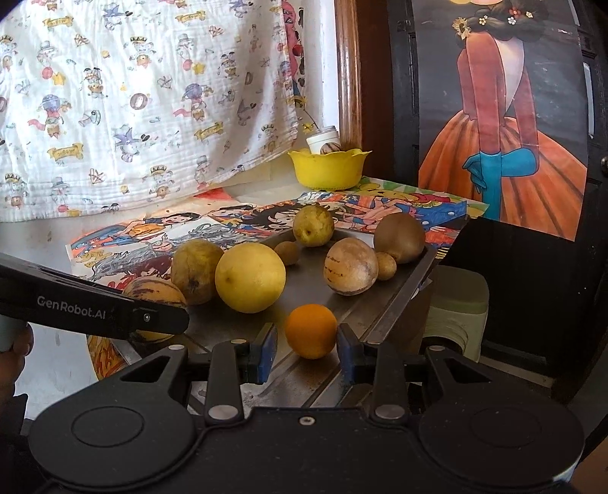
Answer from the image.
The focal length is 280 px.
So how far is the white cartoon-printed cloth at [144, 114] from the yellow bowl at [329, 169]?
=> Around 429 millimetres, point to point.
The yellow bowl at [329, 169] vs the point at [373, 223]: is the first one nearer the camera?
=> No
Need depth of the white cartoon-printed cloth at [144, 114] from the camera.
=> Close to 421 millimetres.
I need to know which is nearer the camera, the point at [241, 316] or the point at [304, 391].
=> That would be the point at [304, 391].
